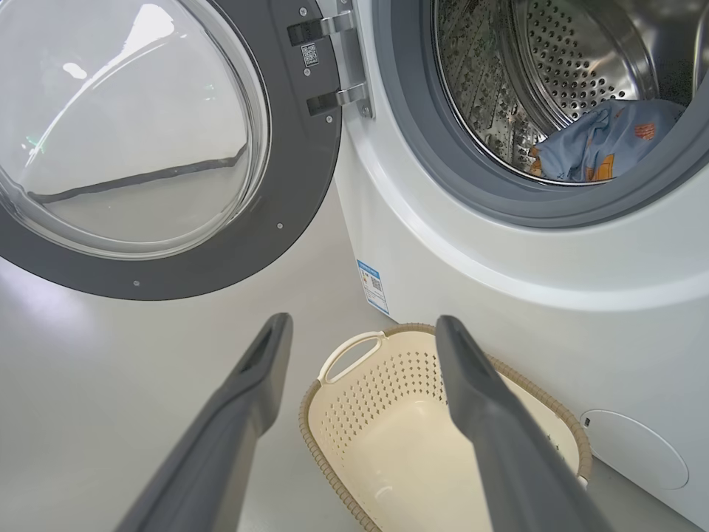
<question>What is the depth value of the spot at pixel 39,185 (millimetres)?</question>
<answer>Around 341 millimetres</answer>
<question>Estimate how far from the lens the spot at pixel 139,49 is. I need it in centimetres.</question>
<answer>Around 32.4 centimetres</answer>
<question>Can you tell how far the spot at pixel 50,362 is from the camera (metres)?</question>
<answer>Around 0.769 metres</answer>
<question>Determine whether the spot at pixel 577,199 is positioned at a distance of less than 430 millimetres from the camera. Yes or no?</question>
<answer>Yes</answer>
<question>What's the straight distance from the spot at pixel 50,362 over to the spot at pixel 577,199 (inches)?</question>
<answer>Around 40.0 inches</answer>
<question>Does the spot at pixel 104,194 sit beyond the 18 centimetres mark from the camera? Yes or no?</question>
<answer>Yes</answer>
